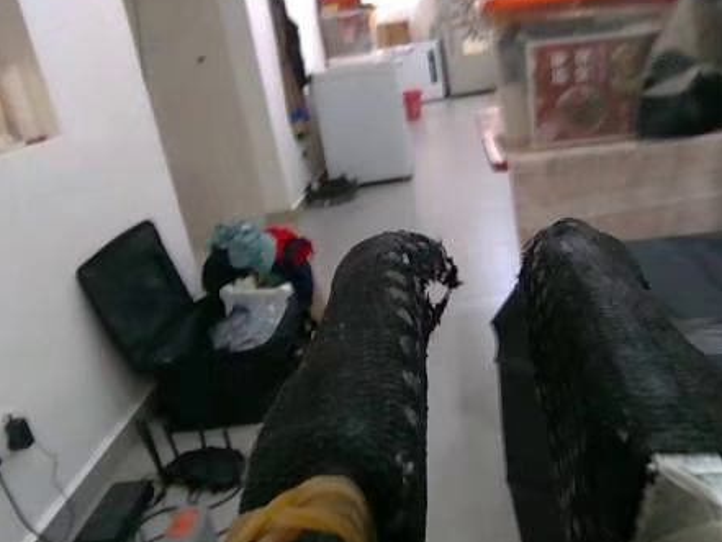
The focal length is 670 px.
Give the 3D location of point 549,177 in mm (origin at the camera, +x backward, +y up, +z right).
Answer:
(-1078, 156, 316)

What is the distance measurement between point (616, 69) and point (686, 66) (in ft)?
0.363

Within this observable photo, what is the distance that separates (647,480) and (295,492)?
4.8 cm

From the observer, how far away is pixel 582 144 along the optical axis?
1080mm

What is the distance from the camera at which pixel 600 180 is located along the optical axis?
42.06 inches

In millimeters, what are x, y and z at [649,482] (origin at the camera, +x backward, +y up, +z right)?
(-82, -26, 36)

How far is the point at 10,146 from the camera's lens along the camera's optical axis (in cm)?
140.4

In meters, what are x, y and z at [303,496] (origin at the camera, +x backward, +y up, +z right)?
(-0.097, -0.032, -0.008)

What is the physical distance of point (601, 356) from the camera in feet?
0.249

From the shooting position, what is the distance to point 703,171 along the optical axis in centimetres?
103.7

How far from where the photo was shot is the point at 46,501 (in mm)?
1367

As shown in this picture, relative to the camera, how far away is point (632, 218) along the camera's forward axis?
1.080m

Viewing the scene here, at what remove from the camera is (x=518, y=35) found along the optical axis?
3.434 feet

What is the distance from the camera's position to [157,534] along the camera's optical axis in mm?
1325

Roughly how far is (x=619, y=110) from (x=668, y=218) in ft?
0.657
